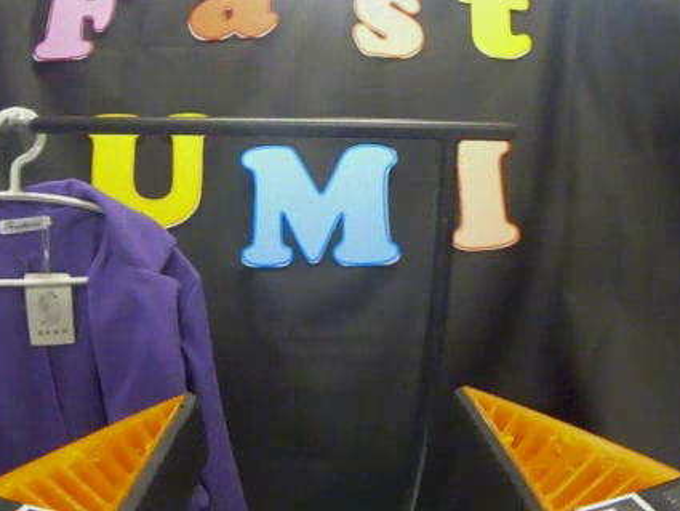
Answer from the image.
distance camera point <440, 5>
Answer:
approximately 47.2 inches
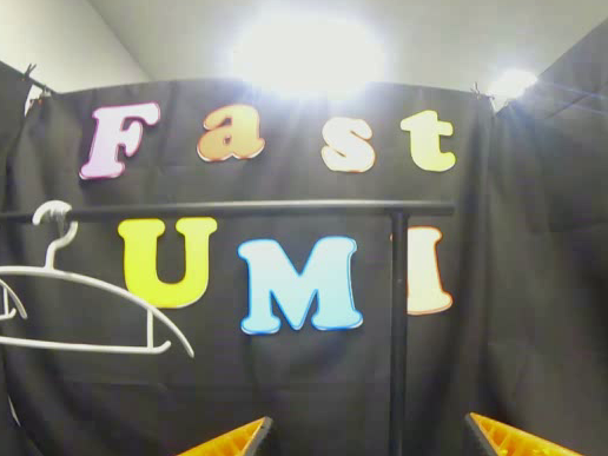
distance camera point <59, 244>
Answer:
approximately 15.5 inches
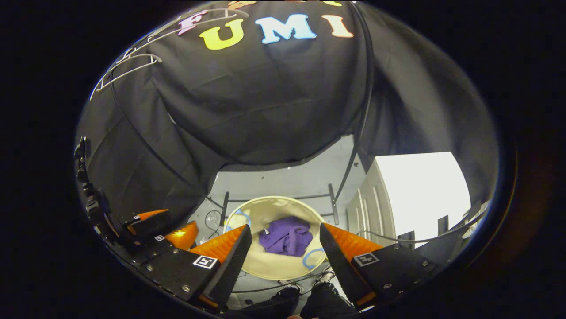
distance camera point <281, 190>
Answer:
approximately 39.7 inches
